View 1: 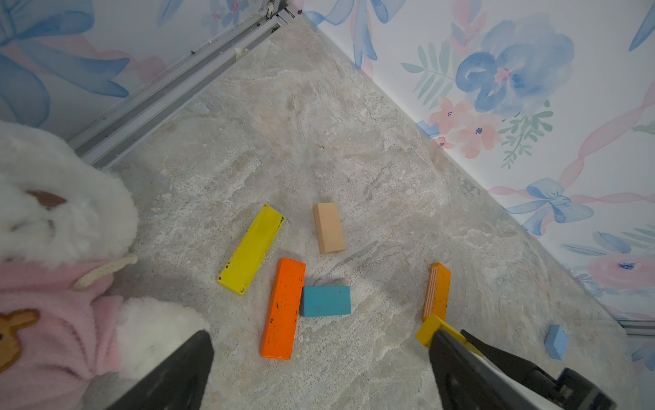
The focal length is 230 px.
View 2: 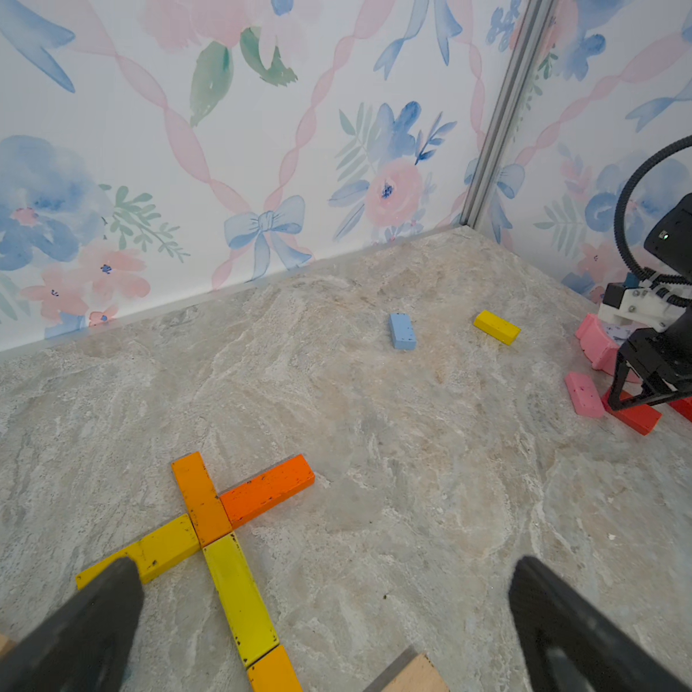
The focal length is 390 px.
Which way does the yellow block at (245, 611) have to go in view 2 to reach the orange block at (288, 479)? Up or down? Up
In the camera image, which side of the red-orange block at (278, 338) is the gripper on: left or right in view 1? Right
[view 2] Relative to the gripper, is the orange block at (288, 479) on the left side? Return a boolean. True
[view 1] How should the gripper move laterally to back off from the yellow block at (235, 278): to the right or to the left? Right
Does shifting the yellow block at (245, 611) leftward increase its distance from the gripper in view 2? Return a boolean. True
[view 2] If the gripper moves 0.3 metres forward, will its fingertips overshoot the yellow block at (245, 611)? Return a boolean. True
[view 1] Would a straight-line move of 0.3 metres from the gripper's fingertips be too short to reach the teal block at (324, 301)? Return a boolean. False
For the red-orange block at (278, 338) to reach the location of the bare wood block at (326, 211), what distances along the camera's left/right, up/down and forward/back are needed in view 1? Right: 0.047 metres, up: 0.114 metres, forward: 0.066 metres
